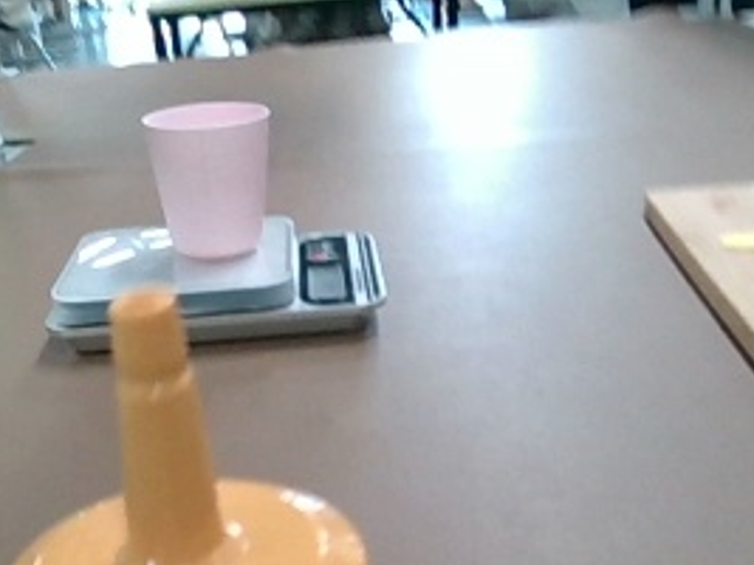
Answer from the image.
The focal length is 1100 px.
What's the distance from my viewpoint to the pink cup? 24.9 inches
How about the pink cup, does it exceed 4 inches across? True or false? false
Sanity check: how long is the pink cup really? 3.9 inches
